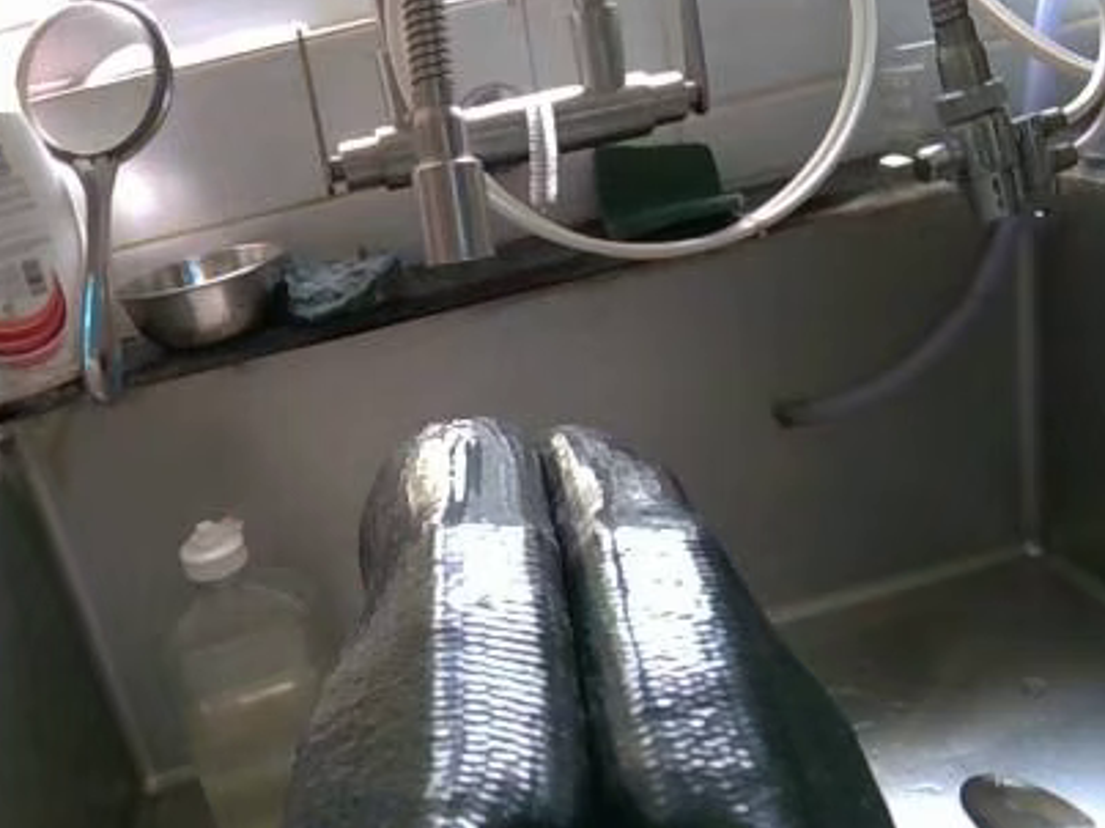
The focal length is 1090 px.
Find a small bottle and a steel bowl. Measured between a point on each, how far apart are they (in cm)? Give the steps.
Small bottle: pixel (242, 634), depth ≈ 49.4 cm
Steel bowl: pixel (212, 297), depth ≈ 52.0 cm
Offset across the image ≈ 15.7 cm
Depth offset = 52.0 - 49.4 = 2.6 cm
Total distance = √(offset across the image² + depth offset²) = √(15.7² + 2.6²) = 15.9 cm
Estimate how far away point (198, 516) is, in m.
0.557
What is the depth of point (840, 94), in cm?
58.3
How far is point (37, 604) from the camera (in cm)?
50.2
